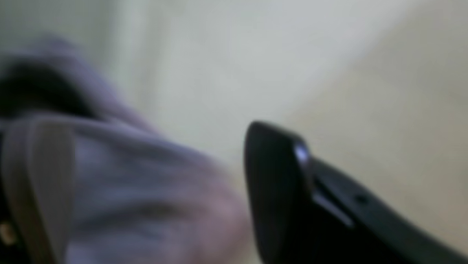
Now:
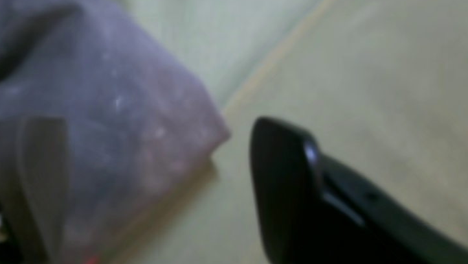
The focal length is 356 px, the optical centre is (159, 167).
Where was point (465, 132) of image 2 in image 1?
[439, 206]
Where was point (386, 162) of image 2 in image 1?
hidden
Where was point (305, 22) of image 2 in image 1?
[304, 109]
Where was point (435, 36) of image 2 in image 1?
[411, 125]
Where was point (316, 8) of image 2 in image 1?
[313, 98]
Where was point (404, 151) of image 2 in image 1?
hidden
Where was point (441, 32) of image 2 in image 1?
[416, 122]
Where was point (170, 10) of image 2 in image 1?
[193, 94]
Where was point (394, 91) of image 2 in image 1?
[379, 170]
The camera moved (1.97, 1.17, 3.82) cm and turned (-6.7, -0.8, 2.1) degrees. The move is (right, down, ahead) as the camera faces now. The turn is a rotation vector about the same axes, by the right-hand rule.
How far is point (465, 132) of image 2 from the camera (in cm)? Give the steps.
Match in image 1: (439, 206)
Lens distortion: small
With the camera's turn undone = (439, 206) rotated by (6.7, 0.8, -2.1) degrees = (446, 154)
Disparity in y = 154 - 132 = 22 px
Pixels from centre = 154 - 167 = -13 px
Depth = (focal length * move down - pixels from centre * move ahead) / disparity = (356 * 1.17 - (-13) * 3.82) / 22 = (416.52 - (-49.66)) / 22 = 466.18 / 22 = 21.2 cm
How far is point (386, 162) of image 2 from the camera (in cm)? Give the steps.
Match in image 1: hidden, so can't triangulate
Depth by eye ≈ 20.9 cm
